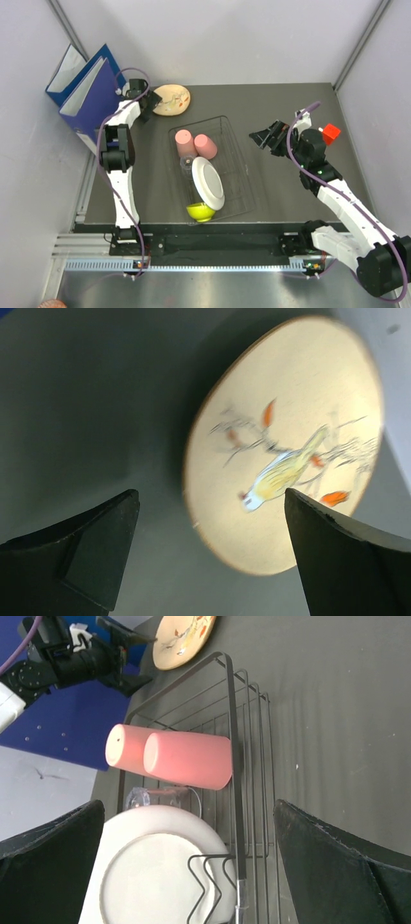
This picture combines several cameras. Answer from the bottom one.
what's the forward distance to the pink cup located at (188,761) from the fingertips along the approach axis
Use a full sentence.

Ignoring sideways offset, the pink cup located at (188,761) is ahead of the fingertips along the gripper's axis by 6.1in.

